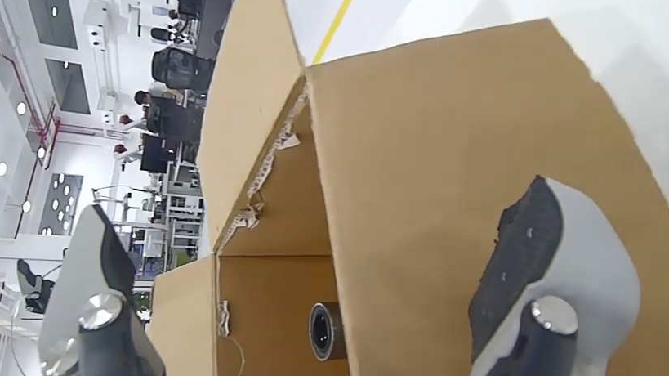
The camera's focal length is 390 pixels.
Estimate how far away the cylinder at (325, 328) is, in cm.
33.4
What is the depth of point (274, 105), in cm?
22.5
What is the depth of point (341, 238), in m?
0.154
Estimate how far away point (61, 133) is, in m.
7.131
